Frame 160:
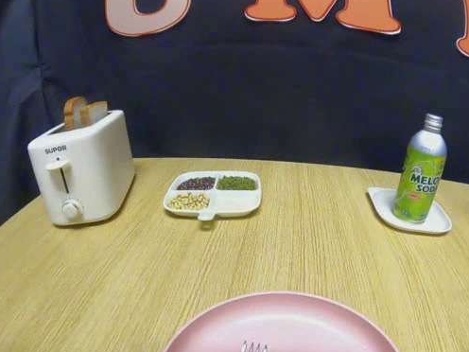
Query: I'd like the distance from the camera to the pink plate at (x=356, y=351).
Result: 0.205 metres.
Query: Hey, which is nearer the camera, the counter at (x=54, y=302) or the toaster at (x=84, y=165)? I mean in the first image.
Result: The counter.
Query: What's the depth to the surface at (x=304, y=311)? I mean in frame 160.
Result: 0.249 metres.
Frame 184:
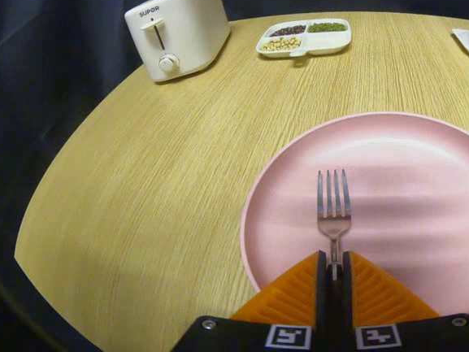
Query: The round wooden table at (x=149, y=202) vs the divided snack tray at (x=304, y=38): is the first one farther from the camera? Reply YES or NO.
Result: NO.
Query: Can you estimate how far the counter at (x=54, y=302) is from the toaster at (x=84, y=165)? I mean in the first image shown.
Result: 0.213 metres.
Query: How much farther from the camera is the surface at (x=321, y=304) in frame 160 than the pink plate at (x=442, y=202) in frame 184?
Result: 0.104 metres.
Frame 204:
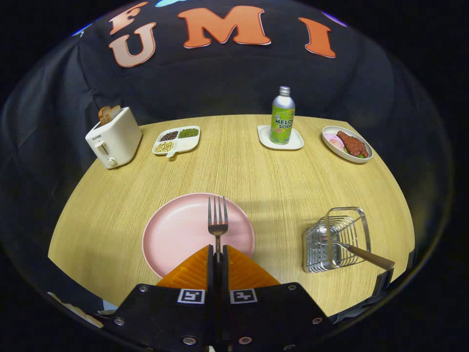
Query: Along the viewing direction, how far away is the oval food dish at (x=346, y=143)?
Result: 0.408 metres.
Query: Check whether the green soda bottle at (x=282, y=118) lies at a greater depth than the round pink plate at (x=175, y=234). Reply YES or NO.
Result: YES.
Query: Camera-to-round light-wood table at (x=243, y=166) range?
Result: 0.394 metres.
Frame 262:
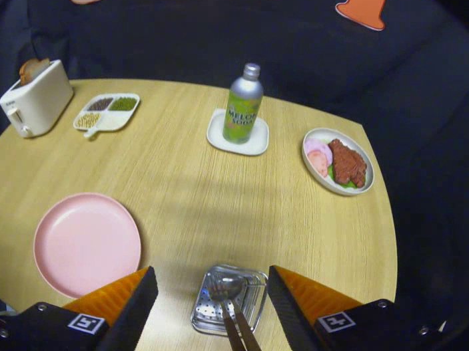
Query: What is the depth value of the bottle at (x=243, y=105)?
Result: 0.356 metres.
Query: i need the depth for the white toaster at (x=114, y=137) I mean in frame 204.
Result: 0.347 metres.
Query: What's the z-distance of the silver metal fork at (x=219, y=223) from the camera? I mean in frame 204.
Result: 0.171 metres.
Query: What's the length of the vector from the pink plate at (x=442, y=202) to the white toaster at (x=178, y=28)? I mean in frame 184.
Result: 0.402 metres.
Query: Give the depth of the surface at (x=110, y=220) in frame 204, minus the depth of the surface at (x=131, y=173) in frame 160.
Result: -0.301 metres.
